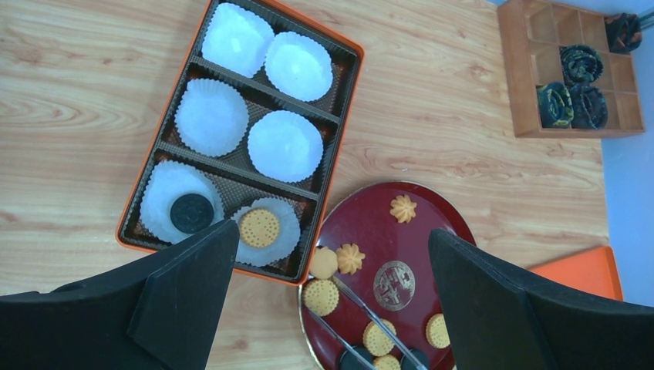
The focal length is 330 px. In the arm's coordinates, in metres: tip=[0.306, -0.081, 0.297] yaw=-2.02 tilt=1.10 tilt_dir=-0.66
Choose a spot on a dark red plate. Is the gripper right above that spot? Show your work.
Dark red plate: pixel (393, 284)
Where the gripper would land: (243, 240)
Gap right in the picture ~ 0.216 m
Gap up in the picture ~ -0.057 m
Picture right, in the arm's axes = (cos(yaw), sin(yaw)) = (cos(-2.02), sin(-2.02)) = (-0.434, -0.901)
Picture up, in the arm's axes = (-sin(yaw), cos(yaw)) = (0.901, -0.434)
Move = gap right * picture right + gap up * picture up = 0.216 * (-0.434, -0.901) + (-0.057) * (0.901, -0.434) = (-0.145, -0.170) m
New position = tip + move = (0.306, -0.081) + (-0.145, -0.170) = (0.161, -0.251) m
Length of the move = sqrt((-0.145)**2 + (-0.170)**2) = 0.223 m
Lined up (within 0.02 m)? 0.223 >= 0.02, so no
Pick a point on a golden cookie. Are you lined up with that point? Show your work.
Golden cookie: pixel (260, 223)
Where the gripper would land: (243, 240)
Gap right in the picture ~ 0.016 m
Gap up in the picture ~ 0.021 m
Picture right, in the arm's axes = (cos(yaw), sin(yaw)) = (cos(-2.02), sin(-2.02)) = (-0.434, -0.901)
Picture up, in the arm's axes = (-sin(yaw), cos(yaw)) = (0.901, -0.434)
Move = gap right * picture right + gap up * picture up = 0.016 * (-0.434, -0.901) + 0.021 * (0.901, -0.434) = (0.012, -0.024) m
New position = tip + move = (0.306, -0.081) + (0.012, -0.024) = (0.318, -0.105) m
Length of the move = sqrt(0.012**2 + (-0.024)**2) = 0.027 m
Lined up (within 0.02 m)? 0.027 >= 0.02, so no
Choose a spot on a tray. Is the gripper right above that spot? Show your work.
Tray: pixel (244, 185)
Where the gripper would land: (243, 240)
Gap right in the picture ~ -0.005 m
Gap up in the picture ~ 0.066 m
Picture right, in the arm's axes = (cos(yaw), sin(yaw)) = (cos(-2.02), sin(-2.02)) = (-0.434, -0.901)
Picture up, in the arm's axes = (-sin(yaw), cos(yaw)) = (0.901, -0.434)
Move = gap right * picture right + gap up * picture up = -0.005 * (-0.434, -0.901) + 0.066 * (0.901, -0.434) = (0.062, -0.024) m
New position = tip + move = (0.306, -0.081) + (0.062, -0.024) = (0.368, -0.105) m
Length of the move = sqrt(0.062**2 + (-0.024)**2) = 0.066 m
Lined up (within 0.02 m)? 0.066 >= 0.02, so no
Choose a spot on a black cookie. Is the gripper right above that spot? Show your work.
Black cookie: pixel (191, 210)
Where the gripper would land: (243, 240)
Gap right in the picture ~ -0.062 m
Gap up in the picture ~ 0.031 m
Picture right, in the arm's axes = (cos(yaw), sin(yaw)) = (cos(-2.02), sin(-2.02)) = (-0.434, -0.901)
Picture up, in the arm's axes = (-sin(yaw), cos(yaw)) = (0.901, -0.434)
Move = gap right * picture right + gap up * picture up = -0.062 * (-0.434, -0.901) + 0.031 * (0.901, -0.434) = (0.055, 0.042) m
New position = tip + move = (0.306, -0.081) + (0.055, 0.042) = (0.361, -0.039) m
Length of the move = sqrt(0.055**2 + 0.042**2) = 0.069 m
Lined up (within 0.02 m)? 0.069 >= 0.02, so no
